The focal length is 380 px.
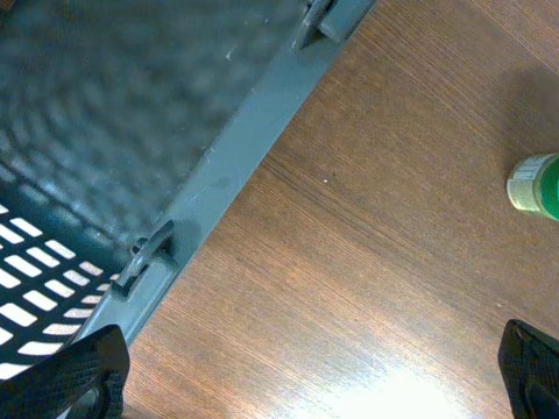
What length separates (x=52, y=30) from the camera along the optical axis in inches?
14.50

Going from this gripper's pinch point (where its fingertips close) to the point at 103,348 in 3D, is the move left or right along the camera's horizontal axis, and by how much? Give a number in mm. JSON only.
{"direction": "left", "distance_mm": 48}

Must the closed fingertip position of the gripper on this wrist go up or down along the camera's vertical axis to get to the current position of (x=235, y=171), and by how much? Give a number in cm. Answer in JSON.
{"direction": "up", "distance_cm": 5.7}

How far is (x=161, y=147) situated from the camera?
37.5 cm

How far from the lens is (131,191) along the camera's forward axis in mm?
381

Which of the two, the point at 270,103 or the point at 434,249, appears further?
the point at 434,249

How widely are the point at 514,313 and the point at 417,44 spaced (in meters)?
0.32

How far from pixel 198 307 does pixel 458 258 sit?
0.960 ft

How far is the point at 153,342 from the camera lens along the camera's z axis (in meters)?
0.43

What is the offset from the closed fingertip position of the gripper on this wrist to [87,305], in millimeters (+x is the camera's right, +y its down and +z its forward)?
(-160, 43, 221)

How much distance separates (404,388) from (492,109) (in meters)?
0.33

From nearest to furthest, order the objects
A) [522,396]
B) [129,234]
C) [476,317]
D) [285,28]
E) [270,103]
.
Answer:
[522,396], [270,103], [285,28], [129,234], [476,317]

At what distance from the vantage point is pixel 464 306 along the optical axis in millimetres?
412

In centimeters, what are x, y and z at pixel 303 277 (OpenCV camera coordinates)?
(2.7, 7.5, 41.4)

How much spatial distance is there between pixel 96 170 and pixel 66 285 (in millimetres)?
114

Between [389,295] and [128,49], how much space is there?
0.36 meters

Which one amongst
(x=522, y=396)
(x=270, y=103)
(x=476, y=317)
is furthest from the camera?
(x=476, y=317)

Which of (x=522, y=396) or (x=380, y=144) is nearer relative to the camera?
(x=522, y=396)

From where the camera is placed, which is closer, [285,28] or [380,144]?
[285,28]

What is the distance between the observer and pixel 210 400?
16.97 inches

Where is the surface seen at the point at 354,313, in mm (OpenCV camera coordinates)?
(84, 116, 416)

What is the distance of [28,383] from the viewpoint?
0.07m

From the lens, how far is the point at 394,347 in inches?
16.48

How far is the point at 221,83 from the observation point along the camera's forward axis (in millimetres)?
367

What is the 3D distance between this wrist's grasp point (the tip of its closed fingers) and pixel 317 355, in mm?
354

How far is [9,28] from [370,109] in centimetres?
34.9

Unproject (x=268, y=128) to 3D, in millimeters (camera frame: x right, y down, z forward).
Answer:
(-6, -49, 229)
